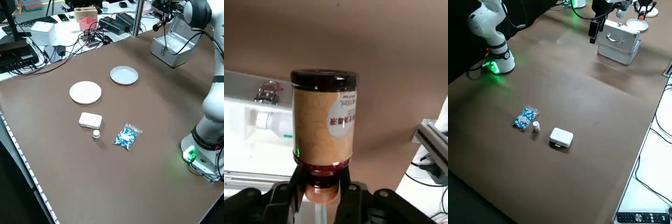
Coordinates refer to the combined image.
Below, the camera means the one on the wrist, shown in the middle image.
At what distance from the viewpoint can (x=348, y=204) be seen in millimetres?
88

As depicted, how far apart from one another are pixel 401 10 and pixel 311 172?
1.098ft

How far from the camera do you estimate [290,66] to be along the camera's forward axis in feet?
1.151

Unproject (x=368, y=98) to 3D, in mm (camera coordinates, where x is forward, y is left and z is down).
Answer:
(405, -73, -31)

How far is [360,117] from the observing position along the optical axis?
427 mm

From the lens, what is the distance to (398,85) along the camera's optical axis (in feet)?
1.314

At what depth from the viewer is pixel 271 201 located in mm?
95

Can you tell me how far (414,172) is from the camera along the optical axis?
54.7 centimetres

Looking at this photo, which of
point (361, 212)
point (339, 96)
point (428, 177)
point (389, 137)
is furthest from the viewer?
point (428, 177)

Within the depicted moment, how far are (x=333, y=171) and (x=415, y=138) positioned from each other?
0.414 metres

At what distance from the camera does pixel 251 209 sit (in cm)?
9.7

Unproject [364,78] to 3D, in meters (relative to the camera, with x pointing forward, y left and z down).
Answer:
(0.382, -0.061, -0.071)

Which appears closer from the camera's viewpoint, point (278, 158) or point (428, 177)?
point (278, 158)

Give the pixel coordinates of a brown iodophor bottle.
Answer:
(323, 121)

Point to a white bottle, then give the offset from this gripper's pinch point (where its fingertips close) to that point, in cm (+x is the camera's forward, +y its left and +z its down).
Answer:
[274, 124], offset (11.8, 8.3, -3.5)

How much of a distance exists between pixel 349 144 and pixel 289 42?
271 mm

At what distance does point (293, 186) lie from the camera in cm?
11.4

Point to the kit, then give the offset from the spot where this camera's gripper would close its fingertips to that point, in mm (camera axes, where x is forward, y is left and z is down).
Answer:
(229, 140), offset (159, 178, -3)

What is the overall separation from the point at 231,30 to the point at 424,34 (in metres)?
0.356

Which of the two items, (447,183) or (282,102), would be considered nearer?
(282,102)
